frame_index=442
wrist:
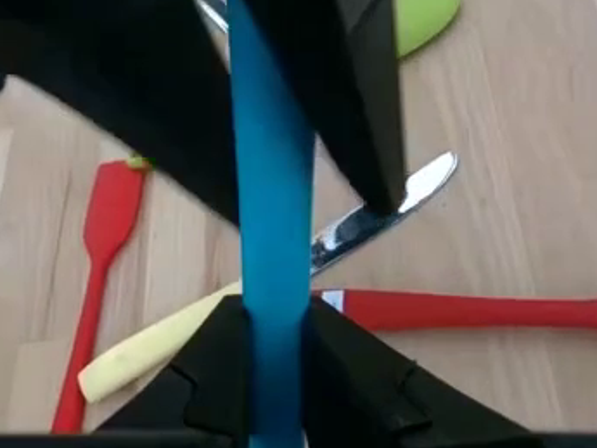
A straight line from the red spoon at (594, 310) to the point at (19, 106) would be 401 millimetres long.
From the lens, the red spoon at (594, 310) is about 212 millimetres away.
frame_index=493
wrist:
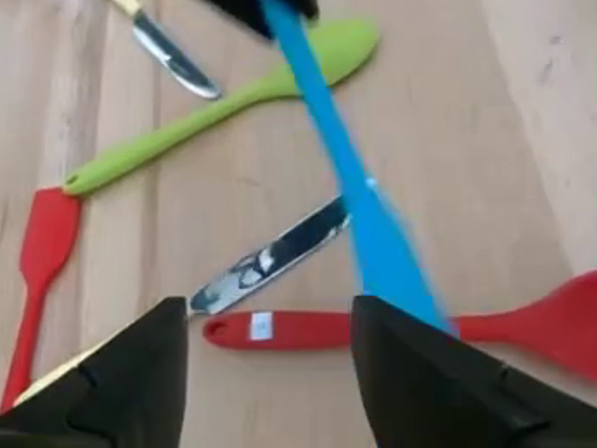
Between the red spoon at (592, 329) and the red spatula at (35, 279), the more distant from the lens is the red spatula.
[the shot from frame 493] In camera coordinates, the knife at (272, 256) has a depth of 275 millimetres.
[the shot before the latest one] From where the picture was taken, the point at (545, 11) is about 277 millimetres away.
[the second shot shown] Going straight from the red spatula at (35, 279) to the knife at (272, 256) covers 147 millimetres.
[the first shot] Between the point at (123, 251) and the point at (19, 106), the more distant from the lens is the point at (19, 106).
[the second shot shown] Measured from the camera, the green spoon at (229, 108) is 318 millimetres away.
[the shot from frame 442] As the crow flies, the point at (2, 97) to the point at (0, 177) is 84 millimetres.
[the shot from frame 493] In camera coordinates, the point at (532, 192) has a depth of 253 millimetres.
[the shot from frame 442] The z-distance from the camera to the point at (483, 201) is 253 millimetres.
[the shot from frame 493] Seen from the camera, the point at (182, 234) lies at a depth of 298 millimetres.
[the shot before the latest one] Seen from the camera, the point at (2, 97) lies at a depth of 434 millimetres.
